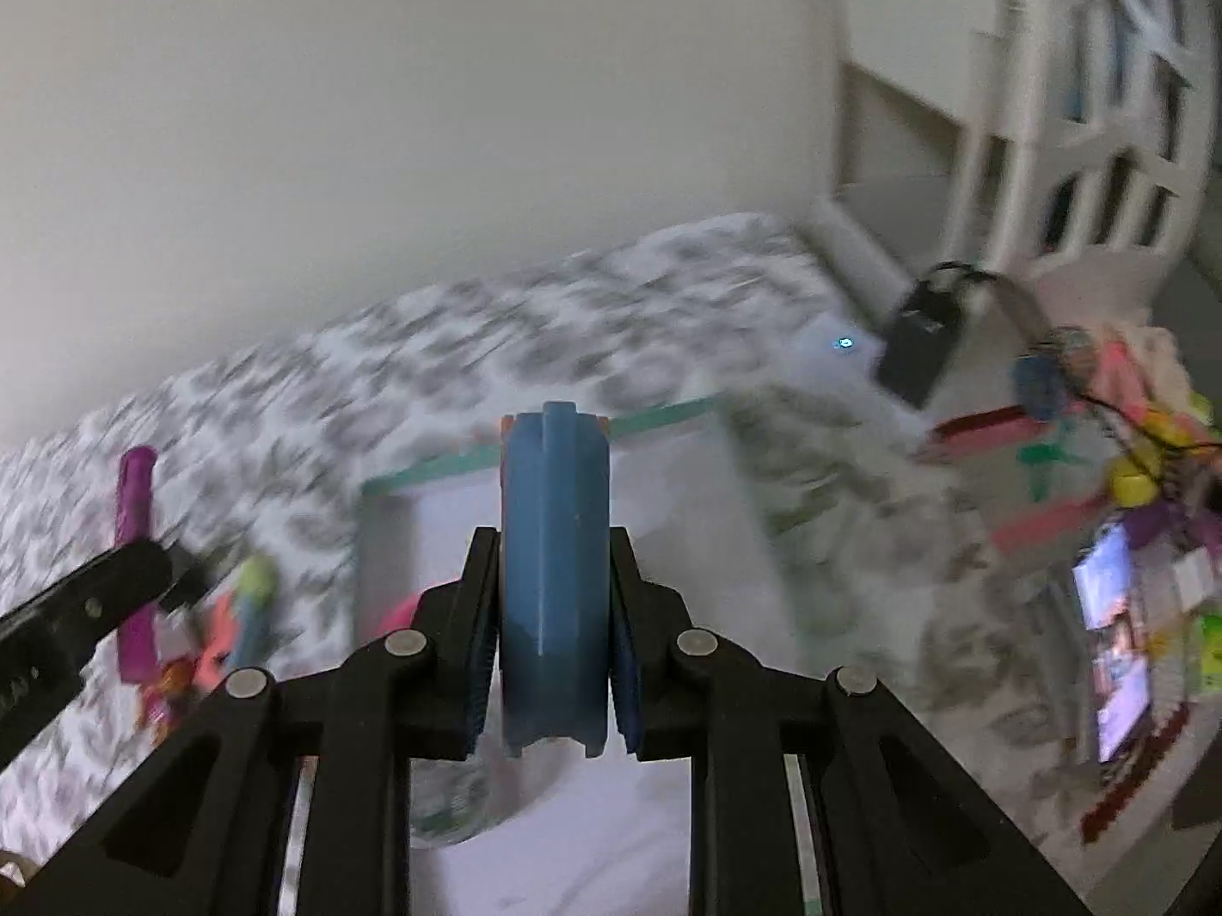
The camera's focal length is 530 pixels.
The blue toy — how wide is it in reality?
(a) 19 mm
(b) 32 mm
a
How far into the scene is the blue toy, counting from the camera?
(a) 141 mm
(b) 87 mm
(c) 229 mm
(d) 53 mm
b
